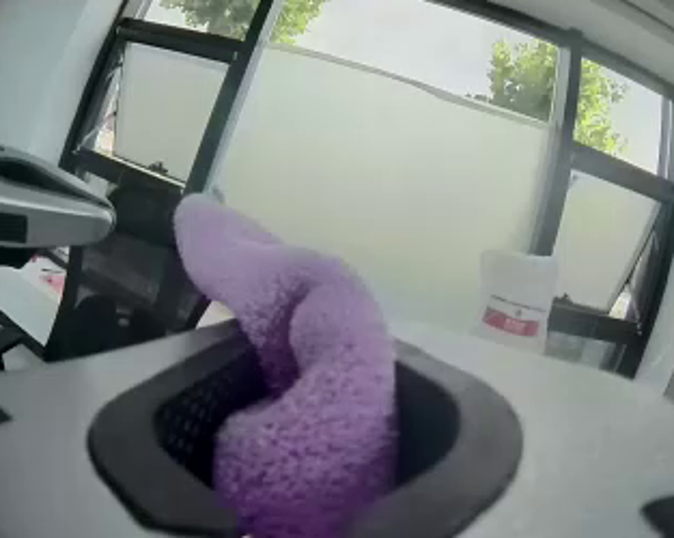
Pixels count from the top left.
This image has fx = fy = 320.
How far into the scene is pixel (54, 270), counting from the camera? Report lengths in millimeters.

I'd say 1538 mm.

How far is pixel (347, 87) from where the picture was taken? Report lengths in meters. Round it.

The depth is 1.45 m.

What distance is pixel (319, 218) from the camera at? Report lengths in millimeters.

That's 1606 mm.

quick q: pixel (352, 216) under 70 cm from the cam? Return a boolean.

false

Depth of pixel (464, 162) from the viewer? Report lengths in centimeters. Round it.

152 cm from the camera.

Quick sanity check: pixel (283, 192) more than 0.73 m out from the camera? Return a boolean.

true

